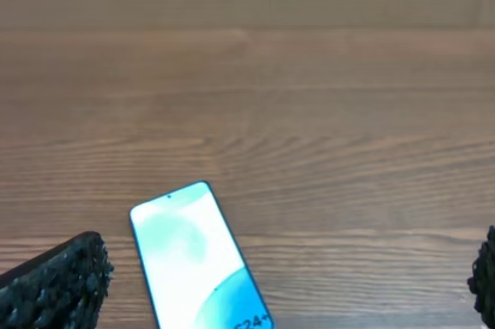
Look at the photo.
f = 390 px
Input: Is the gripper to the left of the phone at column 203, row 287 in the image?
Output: no
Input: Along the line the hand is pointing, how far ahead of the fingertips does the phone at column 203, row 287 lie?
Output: 5.5 in
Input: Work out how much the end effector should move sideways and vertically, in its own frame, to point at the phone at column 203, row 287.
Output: 2.8 in left; 7.0 in down
